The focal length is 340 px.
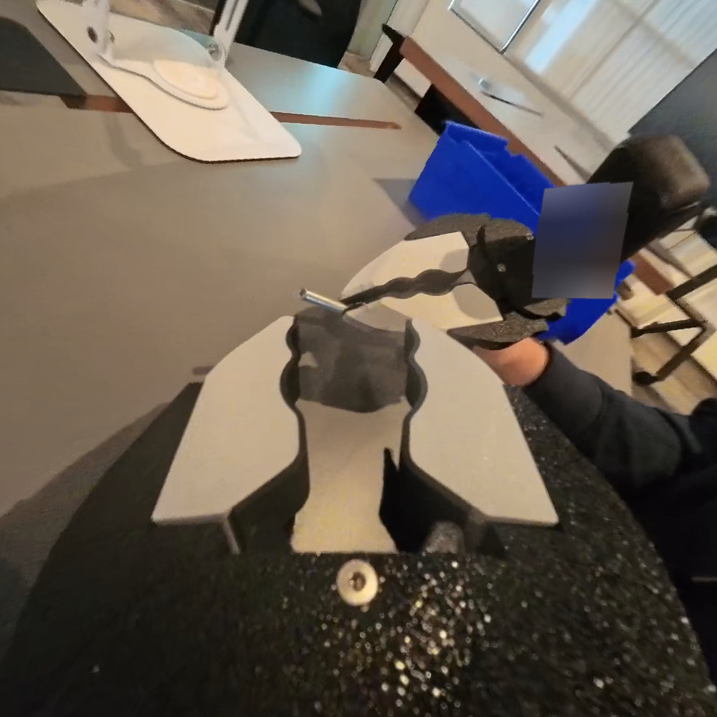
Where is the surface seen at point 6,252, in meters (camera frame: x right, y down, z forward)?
(-0.187, -0.057, 0.177)

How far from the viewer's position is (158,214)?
24.1 centimetres

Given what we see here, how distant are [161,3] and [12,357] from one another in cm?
284.3

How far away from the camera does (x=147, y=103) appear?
294mm

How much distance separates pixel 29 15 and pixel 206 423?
0.450 m

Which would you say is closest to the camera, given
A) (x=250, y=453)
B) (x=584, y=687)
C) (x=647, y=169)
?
(x=584, y=687)

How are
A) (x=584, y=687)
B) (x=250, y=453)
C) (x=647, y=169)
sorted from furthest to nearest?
(x=647, y=169), (x=250, y=453), (x=584, y=687)

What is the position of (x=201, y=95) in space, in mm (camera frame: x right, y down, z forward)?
(-158, -268, 332)

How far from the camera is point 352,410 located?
0.785 ft

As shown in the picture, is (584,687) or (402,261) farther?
(402,261)

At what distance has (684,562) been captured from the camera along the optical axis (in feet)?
0.840

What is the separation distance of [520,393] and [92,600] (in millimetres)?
95

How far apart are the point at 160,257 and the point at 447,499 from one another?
0.236 m

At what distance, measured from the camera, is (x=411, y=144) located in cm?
62.0

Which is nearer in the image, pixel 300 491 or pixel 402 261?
pixel 300 491

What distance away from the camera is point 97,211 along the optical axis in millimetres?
217

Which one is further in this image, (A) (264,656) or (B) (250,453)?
(B) (250,453)

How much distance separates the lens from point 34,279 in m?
0.177

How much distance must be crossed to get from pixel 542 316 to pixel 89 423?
247 millimetres

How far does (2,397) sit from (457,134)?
505mm

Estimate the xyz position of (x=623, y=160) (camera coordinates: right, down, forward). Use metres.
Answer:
(0.124, -0.093, 0.158)

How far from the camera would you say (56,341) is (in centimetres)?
16.8

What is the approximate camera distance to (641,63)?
2753mm
